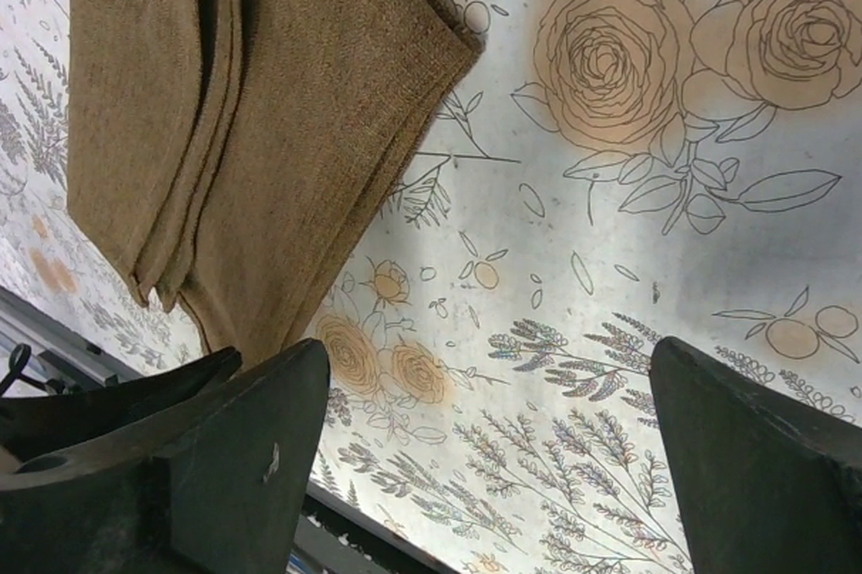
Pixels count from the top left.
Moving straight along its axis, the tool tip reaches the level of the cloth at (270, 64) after 100 mm.
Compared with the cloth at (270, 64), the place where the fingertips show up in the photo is lower.
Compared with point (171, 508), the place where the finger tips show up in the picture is higher.
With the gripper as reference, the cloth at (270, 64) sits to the left.
